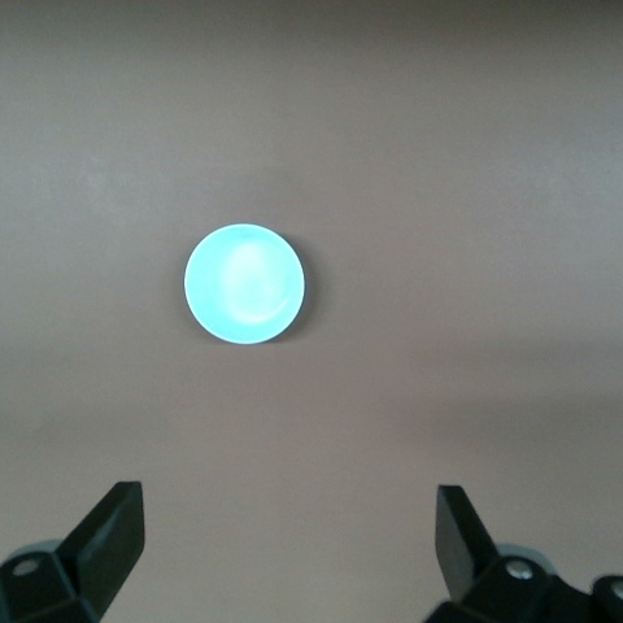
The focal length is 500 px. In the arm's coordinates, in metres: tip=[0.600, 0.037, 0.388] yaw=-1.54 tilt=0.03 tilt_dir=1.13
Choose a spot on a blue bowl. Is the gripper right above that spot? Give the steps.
Blue bowl: pixel (244, 275)
Going straight down, the gripper lands at: (323, 331)
Gap right in the image ≈ -0.084 m
Gap up in the image ≈ 0.063 m
Image right, in the arm's axes = (cos(yaw), sin(yaw)) = (cos(-1.54), sin(-1.54)) = (0.031, -1.000)
Image up, in the arm's axes = (-sin(yaw), cos(yaw)) = (1.000, 0.031)
Move = gap right · image right + gap up · image up = -0.084 · (0.031, -1.000) + 0.063 · (1.000, 0.031) = (0.060, 0.086) m
Target = tip + move = (0.600, 0.037) + (0.060, 0.086) = (0.660, 0.123) m
Distance to move = √(0.060² + 0.086²) = 0.105 m
Lined up (within 0.02 m)? 0.105 ≥ 0.02, so no
